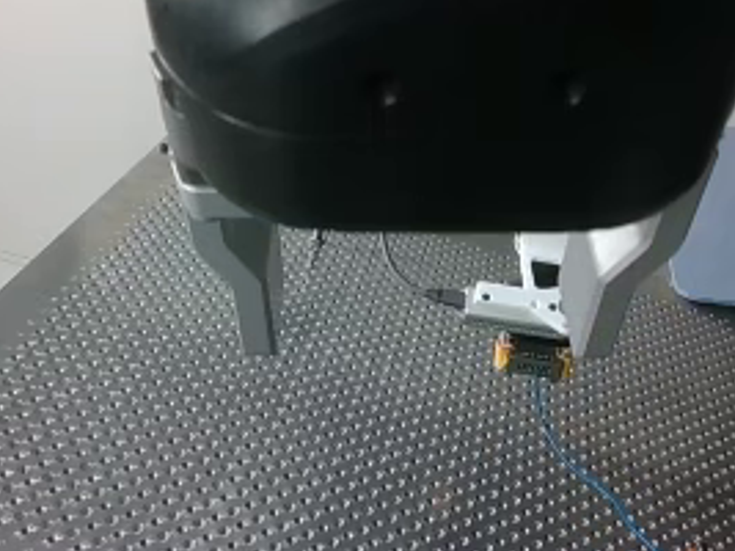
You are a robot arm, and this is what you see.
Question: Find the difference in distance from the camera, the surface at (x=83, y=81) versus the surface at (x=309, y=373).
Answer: approximately 87.2cm

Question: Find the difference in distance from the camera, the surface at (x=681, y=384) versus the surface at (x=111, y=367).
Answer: approximately 17.1cm

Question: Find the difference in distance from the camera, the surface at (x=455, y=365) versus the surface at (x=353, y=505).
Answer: approximately 18.2cm

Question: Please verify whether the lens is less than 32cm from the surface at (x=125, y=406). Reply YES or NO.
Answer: NO

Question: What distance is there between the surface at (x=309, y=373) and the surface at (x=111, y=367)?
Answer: approximately 18.1cm

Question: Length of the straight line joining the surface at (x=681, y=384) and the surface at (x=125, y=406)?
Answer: approximately 58.6cm

